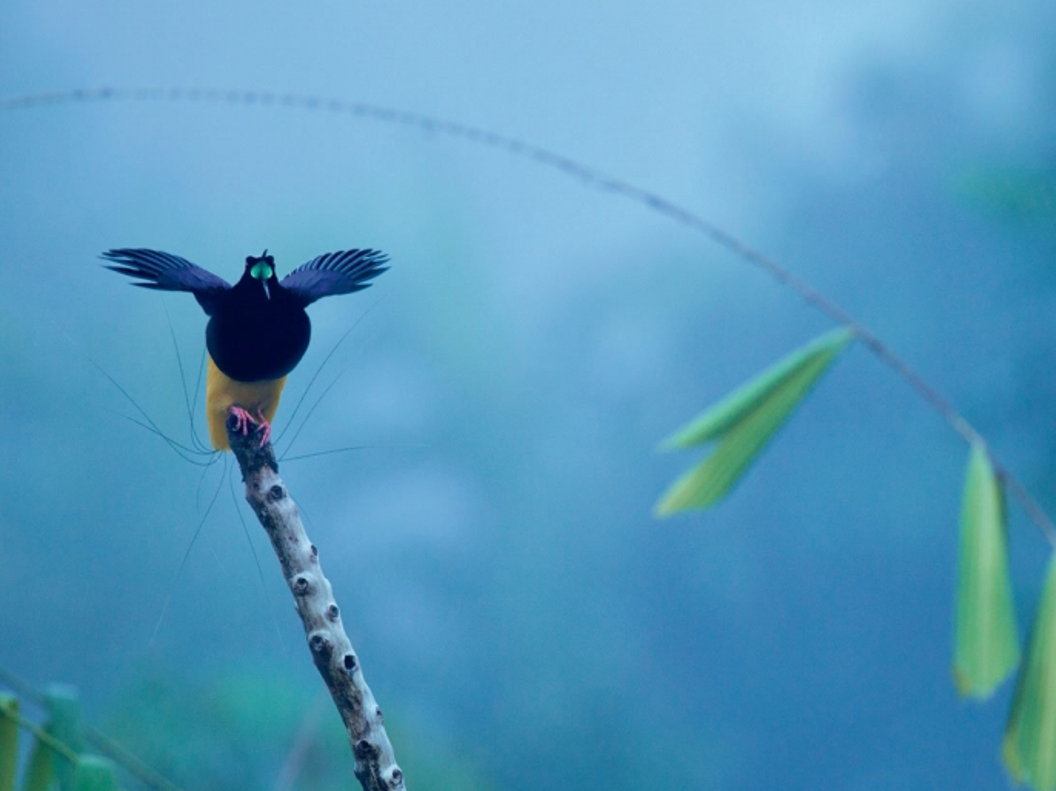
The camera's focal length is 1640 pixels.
<question>How much distance separates the camera from the black bird at (250, 322) in m?</question>
<answer>1.68 m.</answer>
